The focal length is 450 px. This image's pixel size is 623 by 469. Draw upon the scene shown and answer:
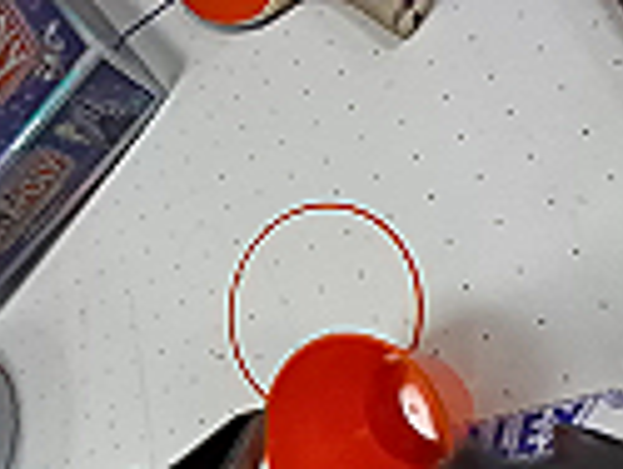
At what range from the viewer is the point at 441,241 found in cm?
22.6

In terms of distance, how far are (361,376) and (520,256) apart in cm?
9.4

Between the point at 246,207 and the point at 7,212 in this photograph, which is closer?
the point at 246,207

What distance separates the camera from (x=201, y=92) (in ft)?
1.13

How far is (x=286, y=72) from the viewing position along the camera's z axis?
303mm

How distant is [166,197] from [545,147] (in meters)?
0.26

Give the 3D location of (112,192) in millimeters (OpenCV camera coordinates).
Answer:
(-160, -34, 378)

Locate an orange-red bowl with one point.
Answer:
(361,401)

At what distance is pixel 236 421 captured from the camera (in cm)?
11.4

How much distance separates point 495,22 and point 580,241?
12.3cm

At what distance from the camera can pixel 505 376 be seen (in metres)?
0.20

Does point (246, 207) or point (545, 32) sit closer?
point (545, 32)

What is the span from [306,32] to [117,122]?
162mm

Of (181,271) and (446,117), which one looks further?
(181,271)

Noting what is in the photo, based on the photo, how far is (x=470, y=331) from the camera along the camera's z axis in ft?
0.69

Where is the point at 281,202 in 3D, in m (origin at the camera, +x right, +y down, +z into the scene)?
(-0.018, -0.020, 0.285)

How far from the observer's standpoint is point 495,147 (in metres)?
0.22

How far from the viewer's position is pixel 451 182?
9.02 inches
